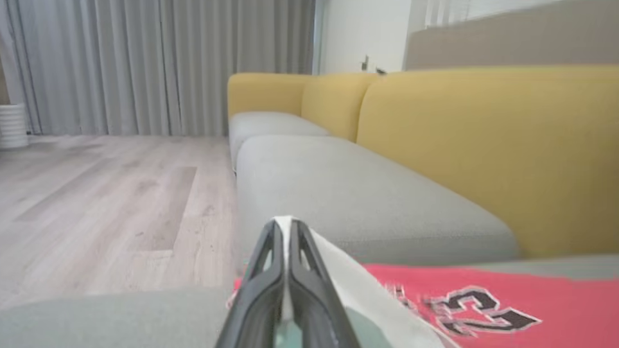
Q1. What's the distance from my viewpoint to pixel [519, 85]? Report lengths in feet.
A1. 2.6

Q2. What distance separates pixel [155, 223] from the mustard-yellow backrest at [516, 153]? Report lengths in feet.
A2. 4.2

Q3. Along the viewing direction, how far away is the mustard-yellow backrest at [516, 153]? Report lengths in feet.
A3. 2.5

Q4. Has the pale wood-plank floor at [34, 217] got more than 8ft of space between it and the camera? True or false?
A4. false

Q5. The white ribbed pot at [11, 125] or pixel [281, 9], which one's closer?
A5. white ribbed pot at [11, 125]

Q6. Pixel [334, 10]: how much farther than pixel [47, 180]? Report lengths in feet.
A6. 3.9

